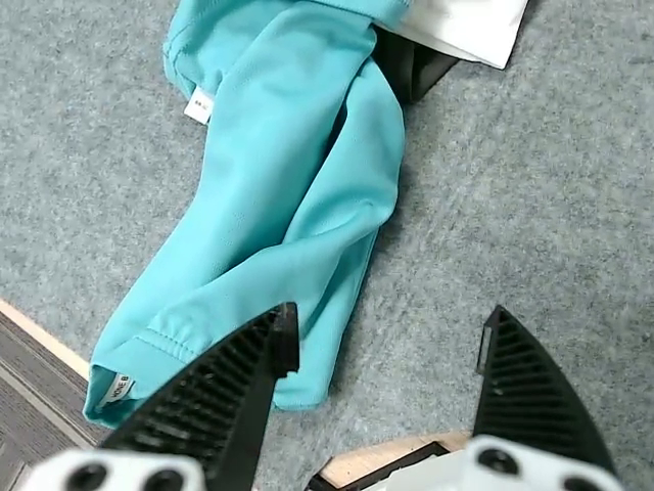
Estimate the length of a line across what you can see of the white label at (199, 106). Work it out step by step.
Actual span ≈ 1.5 cm
Endpoints: (194, 118), (207, 93)
Span in the image = √((207 − 194)² + (118 − 93)²) = 28 px
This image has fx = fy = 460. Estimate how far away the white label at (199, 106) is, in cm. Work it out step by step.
Depth = focal length × actual span ÷ span in the image = 460 × 1.5 ÷ 28 = 24.6 cm
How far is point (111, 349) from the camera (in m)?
0.249
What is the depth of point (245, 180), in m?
0.219
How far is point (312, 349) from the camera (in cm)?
24.6
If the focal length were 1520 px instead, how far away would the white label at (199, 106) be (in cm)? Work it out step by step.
Depth = focal length × actual span ÷ span in the image = 1520 × 1.5 ÷ 28 = 81.4 cm
